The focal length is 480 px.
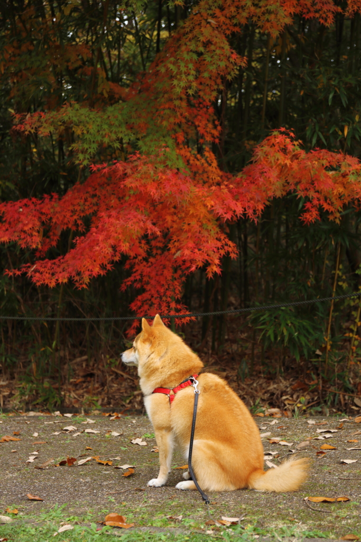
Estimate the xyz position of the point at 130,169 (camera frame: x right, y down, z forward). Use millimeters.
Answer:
(-473, -953, 4555)

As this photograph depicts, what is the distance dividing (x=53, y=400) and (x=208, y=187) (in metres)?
3.41

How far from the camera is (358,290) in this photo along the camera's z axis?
614 cm

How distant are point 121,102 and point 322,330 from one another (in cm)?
353

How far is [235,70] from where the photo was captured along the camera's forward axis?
538cm

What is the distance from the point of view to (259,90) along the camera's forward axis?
7199mm

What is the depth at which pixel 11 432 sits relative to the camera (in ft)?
16.0

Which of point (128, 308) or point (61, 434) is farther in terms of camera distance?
point (128, 308)

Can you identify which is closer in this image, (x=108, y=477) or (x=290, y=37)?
(x=108, y=477)

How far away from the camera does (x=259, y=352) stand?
6711 mm

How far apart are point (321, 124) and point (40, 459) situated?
4.72 meters

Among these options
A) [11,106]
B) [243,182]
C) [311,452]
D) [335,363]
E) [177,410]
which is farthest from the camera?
[11,106]

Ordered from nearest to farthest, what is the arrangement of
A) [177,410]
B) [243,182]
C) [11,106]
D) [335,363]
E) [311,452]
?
1. [177,410]
2. [311,452]
3. [243,182]
4. [335,363]
5. [11,106]

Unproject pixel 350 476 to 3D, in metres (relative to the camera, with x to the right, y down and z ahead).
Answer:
(1.16, 1.40, 3.29)

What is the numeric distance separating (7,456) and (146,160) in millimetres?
2901

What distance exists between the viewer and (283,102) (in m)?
6.07

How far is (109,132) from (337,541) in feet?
13.0

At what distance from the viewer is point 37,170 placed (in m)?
6.61

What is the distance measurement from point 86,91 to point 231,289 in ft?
14.5

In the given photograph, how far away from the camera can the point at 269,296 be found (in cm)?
688

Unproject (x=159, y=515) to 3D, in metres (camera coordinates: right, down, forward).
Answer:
(-0.11, 1.32, 2.62)

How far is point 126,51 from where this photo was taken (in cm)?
742
